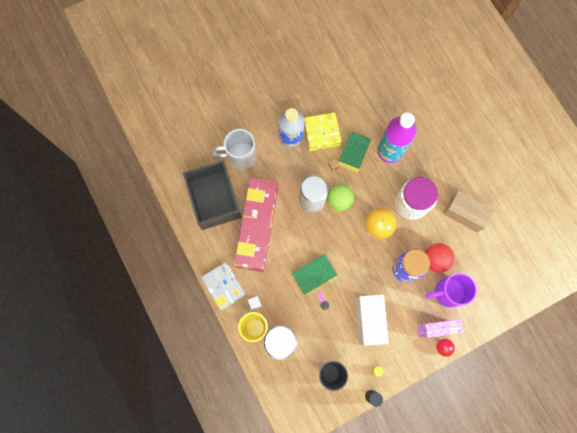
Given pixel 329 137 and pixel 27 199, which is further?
pixel 27 199

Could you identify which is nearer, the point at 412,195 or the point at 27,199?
the point at 412,195

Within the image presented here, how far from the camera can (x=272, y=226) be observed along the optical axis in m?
1.44

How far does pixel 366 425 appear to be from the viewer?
221.6 centimetres

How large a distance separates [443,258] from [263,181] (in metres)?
0.47

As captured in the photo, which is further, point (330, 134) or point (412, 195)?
point (330, 134)

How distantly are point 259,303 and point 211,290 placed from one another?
0.395 ft

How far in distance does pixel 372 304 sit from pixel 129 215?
140.7 centimetres

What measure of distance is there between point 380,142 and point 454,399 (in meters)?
1.28

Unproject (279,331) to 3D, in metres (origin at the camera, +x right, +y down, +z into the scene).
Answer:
(-0.021, 0.258, 1.275)

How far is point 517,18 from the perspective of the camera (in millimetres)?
2593

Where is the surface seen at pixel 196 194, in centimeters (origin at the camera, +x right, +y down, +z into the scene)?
(-23.6, -5.7, 145.3)

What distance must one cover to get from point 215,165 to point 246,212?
142 millimetres

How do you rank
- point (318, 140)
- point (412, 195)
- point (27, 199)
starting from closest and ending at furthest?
point (412, 195), point (318, 140), point (27, 199)

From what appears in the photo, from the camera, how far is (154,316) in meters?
2.30

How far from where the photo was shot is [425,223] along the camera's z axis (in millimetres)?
1442

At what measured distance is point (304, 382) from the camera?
1358mm

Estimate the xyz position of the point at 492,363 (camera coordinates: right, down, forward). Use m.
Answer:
(0.816, 0.585, 2.268)

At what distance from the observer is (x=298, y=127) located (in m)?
1.38

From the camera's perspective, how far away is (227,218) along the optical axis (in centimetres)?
140.3

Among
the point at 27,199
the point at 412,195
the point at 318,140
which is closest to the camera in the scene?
the point at 412,195

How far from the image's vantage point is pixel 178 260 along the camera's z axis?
2.35m

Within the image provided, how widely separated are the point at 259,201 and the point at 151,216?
112.6 centimetres
